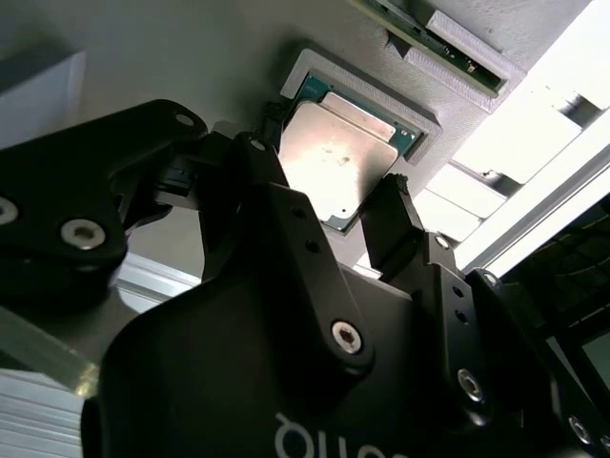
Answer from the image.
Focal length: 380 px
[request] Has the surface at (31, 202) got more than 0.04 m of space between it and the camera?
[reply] Yes
